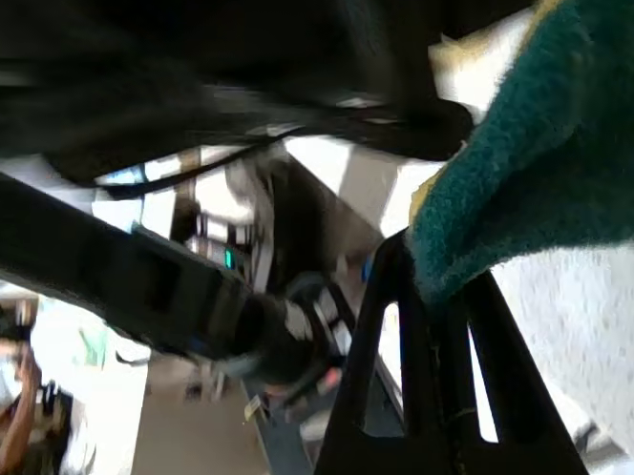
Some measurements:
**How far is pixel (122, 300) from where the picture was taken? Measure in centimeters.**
44.4

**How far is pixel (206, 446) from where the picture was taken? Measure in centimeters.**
202.4

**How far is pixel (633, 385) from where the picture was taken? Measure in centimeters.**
30.7

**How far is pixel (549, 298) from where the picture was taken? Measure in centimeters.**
35.8

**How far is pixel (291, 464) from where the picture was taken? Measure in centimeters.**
58.6

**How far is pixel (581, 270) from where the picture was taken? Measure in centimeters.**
33.8

